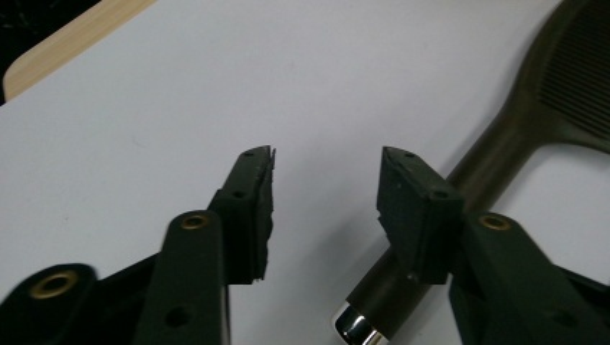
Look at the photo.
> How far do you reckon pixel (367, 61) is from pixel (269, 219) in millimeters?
107 mm
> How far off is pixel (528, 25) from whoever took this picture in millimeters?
146 mm
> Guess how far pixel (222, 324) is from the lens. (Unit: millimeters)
48 mm
